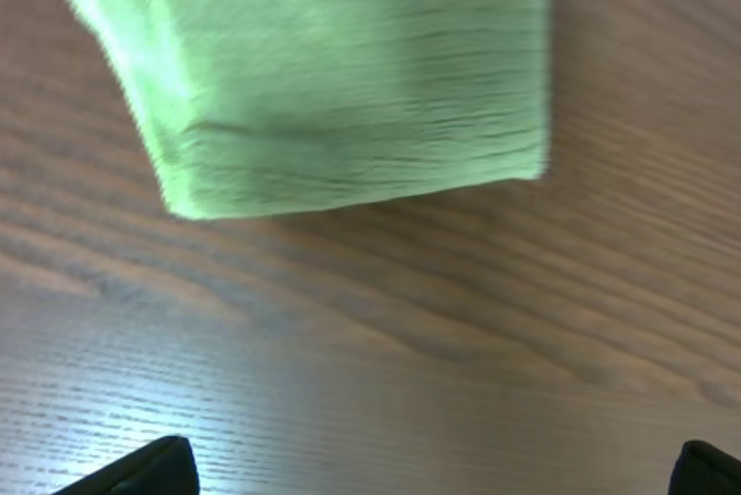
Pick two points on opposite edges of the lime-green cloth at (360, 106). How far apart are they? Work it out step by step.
Physical span: about 16.5 cm
Edge pixels: (131, 106), (546, 106)
Apparent span = 546 - 131 = 415 px
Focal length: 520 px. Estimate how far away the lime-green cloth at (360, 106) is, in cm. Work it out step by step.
Depth = focal length * physical span / apparent span = 520 * 16.5 / 415 = 20.7 cm
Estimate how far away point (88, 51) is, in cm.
19.9
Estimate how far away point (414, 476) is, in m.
0.25
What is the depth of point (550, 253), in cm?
25.9
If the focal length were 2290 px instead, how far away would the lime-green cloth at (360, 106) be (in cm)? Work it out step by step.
Depth = focal length * physical span / apparent span = 2290 * 16.5 / 415 = 91.0 cm
